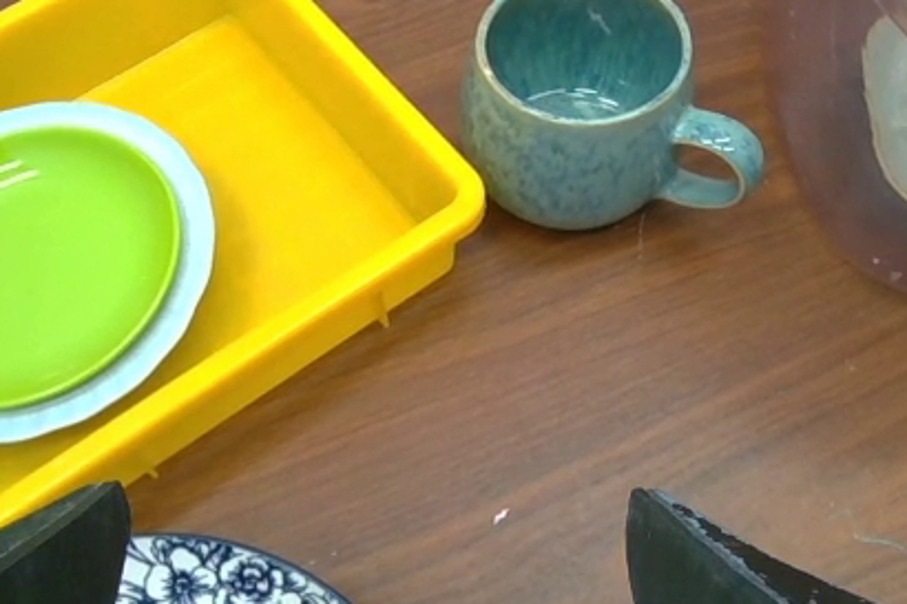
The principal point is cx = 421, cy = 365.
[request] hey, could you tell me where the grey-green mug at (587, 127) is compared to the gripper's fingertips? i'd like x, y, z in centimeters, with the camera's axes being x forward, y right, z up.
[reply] [20.4, 7.6, 12.2]
